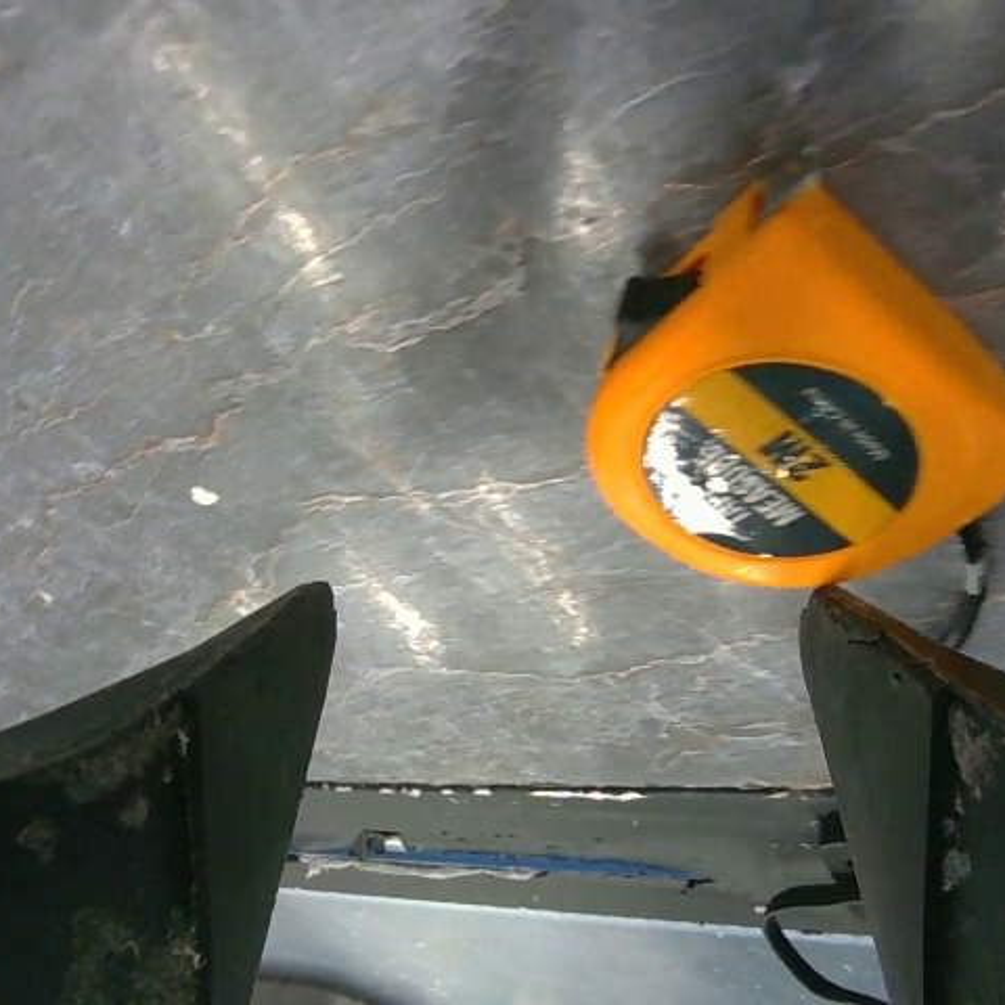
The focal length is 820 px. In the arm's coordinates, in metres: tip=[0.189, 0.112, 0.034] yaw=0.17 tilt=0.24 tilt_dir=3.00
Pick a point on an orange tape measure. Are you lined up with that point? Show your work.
Orange tape measure: at (811, 409)
Spot straight below the gripper: (594, 499)
Gap right in the picture ≈ 0.034 m
Gap up in the picture ≈ 0.047 m
Picture right, in the arm's axes = (cos(yaw), sin(yaw)) = (cos(0.17), sin(0.17)) = (0.986, 0.169)
Picture up, in the arm's axes = (-sin(yaw), cos(yaw)) = (-0.169, 0.986)
Move = gap right × picture right + gap up × picture up = 0.034 × (0.986, 0.169) + 0.047 × (-0.169, 0.986) = (0.026, 0.052) m
Goal = tip + move = (0.189, 0.112) + (0.026, 0.052) = (0.215, 0.164) m
Length of the move = √(0.026² + 0.052²) = 0.058 m
Lined up (within 0.02 m)? 0.058 ≥ 0.02, so no
